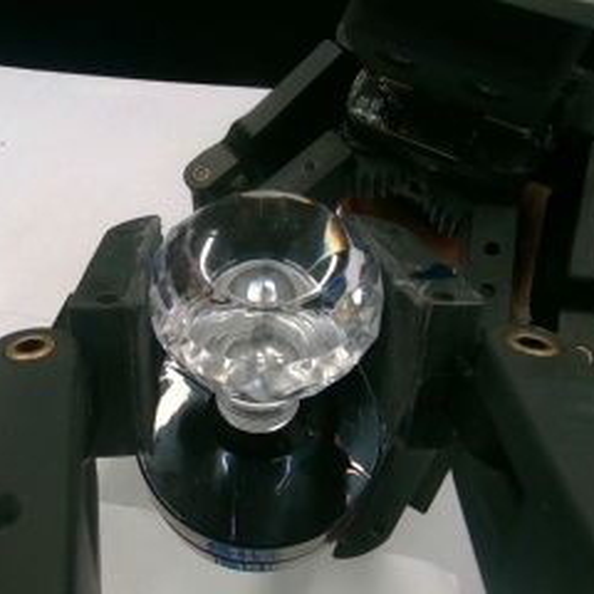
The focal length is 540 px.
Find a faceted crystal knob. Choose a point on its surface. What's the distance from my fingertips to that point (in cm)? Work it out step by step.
Where the fingertips would meet: pixel (249, 274), depth ≈ 10.8 cm
Faceted crystal knob: pixel (266, 278), depth ≈ 8.1 cm
Ahead = object depth - fingertip depth = 8.1 - 10.8 = -2.7 cm
Right of the fingertips ≈ 0.1 cm
Down from the fingertips ≈ 0.2 cm
Distance = √(ahead² + right² + down²) = √((-2.7)² + 0.1² + 0.2²) = 2.7 cm
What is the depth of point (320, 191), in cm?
14.5
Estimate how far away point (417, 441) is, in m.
0.081
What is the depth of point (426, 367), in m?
0.077
